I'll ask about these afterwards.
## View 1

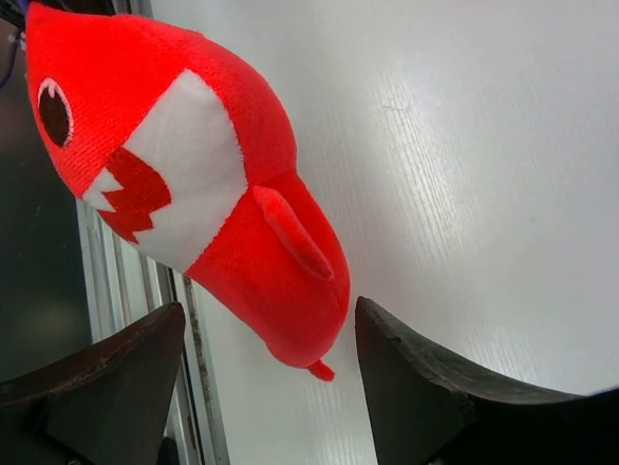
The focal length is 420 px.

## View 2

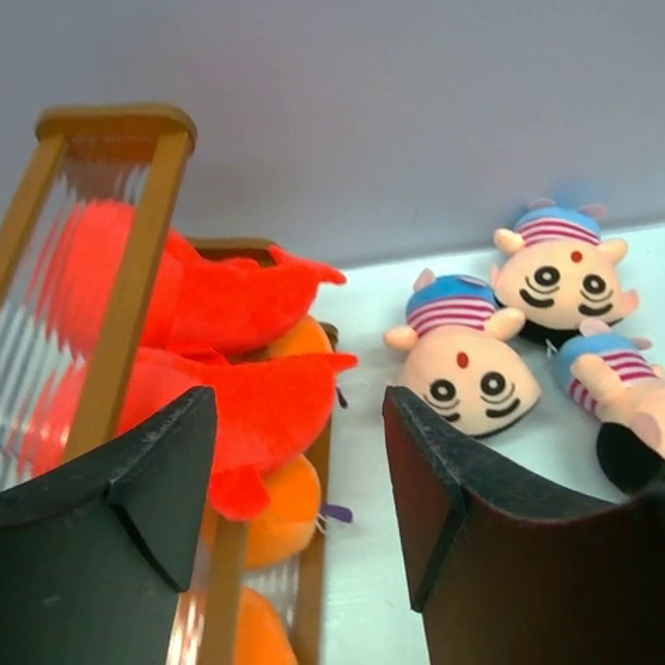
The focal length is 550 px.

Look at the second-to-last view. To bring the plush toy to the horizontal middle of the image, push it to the right.
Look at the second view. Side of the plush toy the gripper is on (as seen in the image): left
